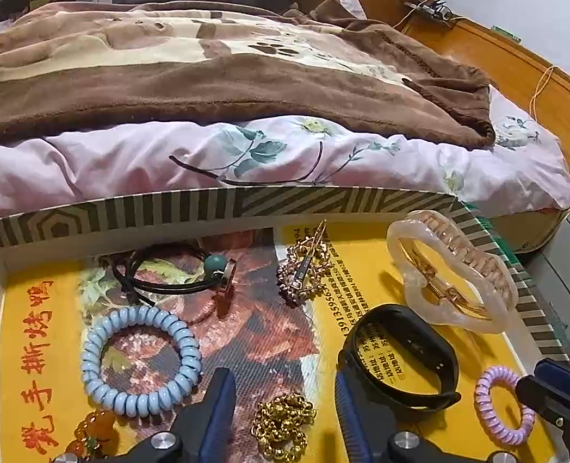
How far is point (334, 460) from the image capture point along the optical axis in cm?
11.6

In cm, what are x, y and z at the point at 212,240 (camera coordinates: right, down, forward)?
(-4.2, 0.5, 19.2)

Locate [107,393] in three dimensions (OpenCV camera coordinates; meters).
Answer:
(-0.072, 0.062, 0.108)

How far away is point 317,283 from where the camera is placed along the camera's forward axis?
0.184 meters

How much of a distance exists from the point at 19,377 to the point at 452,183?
626 mm

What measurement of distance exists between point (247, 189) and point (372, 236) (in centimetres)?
9.8

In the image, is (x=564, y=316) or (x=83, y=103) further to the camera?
(x=564, y=316)

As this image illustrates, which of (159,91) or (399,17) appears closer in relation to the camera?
(159,91)

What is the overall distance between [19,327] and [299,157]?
0.350 m

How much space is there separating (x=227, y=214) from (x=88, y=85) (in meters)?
0.424

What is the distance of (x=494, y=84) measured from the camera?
1.212 metres

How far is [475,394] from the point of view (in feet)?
0.501

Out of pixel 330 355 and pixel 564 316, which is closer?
pixel 330 355

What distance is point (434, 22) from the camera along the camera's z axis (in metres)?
1.514

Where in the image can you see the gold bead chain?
(282, 426)

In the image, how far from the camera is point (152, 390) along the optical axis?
4.75 inches

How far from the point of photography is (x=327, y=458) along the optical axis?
0.116 metres

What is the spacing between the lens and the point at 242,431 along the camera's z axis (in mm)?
118
